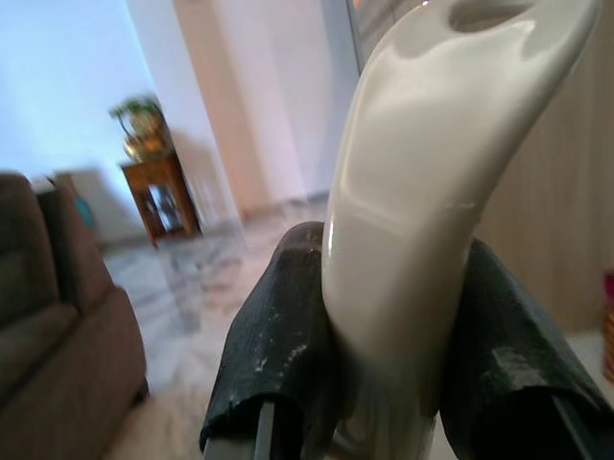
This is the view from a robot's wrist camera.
the point at (332, 342) observed depth (mm) = 62
the point at (16, 346) range from camera (mm) = 938
dist the point at (16, 346) to the point at (414, 446) (mm) = 1157
depth at the point at (308, 266) (mm) = 64
distance from the point at (332, 342) to the point at (308, 266) (mm) = 13
depth to the point at (317, 295) (mm) = 61
straight-line distance the point at (38, 390) to the point at (317, 295) (mm) = 1153
nearer item, the point at (414, 446) vs the point at (38, 390) = point at (414, 446)
